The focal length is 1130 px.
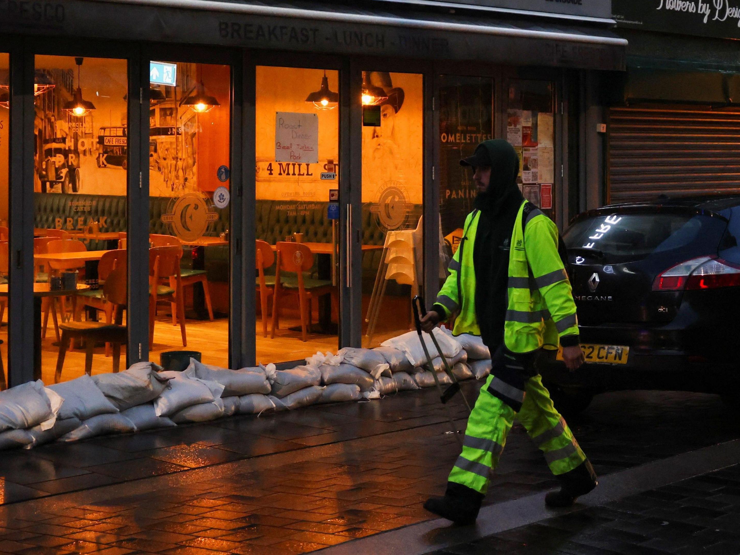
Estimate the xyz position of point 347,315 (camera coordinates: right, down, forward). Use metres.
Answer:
(-0.21, 0.35, 10.45)

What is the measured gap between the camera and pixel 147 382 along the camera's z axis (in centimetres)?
794

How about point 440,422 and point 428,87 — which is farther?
point 428,87

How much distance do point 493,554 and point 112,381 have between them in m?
3.61

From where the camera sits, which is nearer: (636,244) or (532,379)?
(532,379)

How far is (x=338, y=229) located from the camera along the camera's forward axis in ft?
33.9

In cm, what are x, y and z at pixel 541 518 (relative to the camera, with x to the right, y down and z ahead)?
(87, 123, 580)

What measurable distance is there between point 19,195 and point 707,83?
8335 mm

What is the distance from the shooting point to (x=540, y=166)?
12304mm

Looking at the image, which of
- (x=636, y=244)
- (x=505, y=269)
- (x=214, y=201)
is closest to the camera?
(x=505, y=269)

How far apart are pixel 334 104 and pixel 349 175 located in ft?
2.14

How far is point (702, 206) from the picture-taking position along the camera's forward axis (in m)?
8.10

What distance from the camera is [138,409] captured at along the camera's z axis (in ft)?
26.4

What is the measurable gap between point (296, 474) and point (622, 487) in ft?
6.28

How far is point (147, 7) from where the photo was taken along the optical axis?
26.6 feet

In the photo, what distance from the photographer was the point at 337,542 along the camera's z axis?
5.40 metres

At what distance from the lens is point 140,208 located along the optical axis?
29.5 ft

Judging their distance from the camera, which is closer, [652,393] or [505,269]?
[505,269]

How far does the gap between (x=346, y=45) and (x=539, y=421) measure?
446 centimetres

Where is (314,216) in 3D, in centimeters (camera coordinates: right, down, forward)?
(-50, -55, 1022)

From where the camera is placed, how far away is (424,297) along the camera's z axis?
36.1 feet

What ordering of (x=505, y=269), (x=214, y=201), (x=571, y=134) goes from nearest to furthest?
(x=505, y=269)
(x=214, y=201)
(x=571, y=134)

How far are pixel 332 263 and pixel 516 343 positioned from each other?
488 cm
